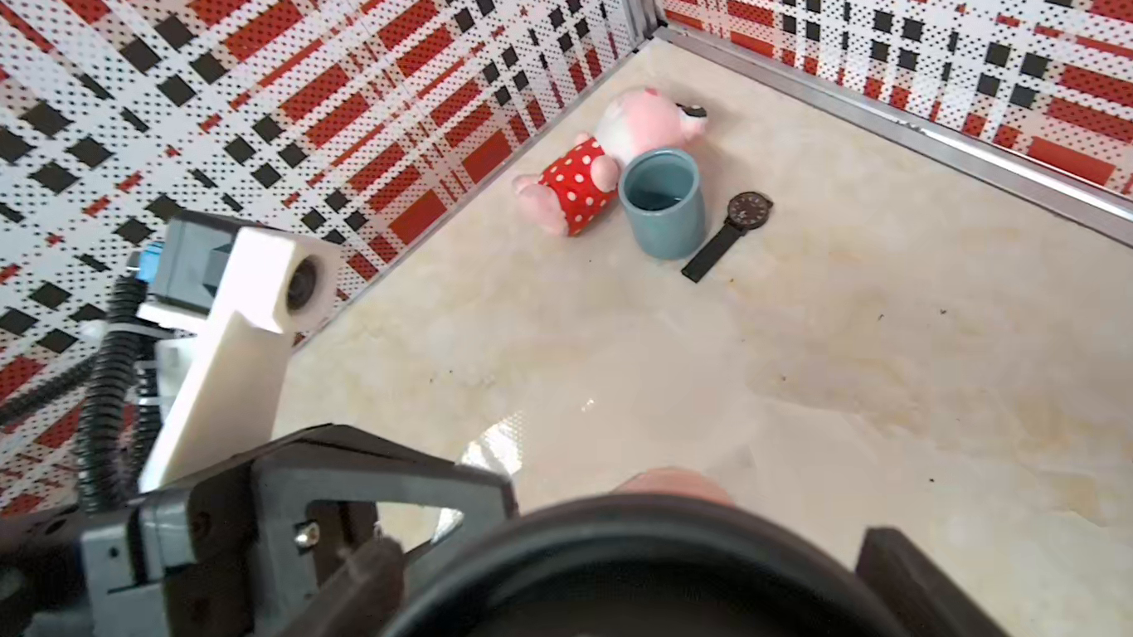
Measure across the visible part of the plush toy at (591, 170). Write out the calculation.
Real size ≈ 17.8 cm
Edge pixels: (530, 219), (674, 104)
Apparent size = sqrt((674 - 530)^2 + (219 - 104)^2) = 184 px
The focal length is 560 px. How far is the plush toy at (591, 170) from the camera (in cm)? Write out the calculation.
Depth = focal length * real size / apparent size = 560 * 17.8 / 184 = 54.2 cm
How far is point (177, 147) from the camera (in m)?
0.498
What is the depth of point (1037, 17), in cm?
45.7
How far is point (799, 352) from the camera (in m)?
0.470
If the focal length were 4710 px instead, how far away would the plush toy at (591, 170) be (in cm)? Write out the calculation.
Depth = focal length * real size / apparent size = 4710 * 17.8 / 184 = 455.6 cm
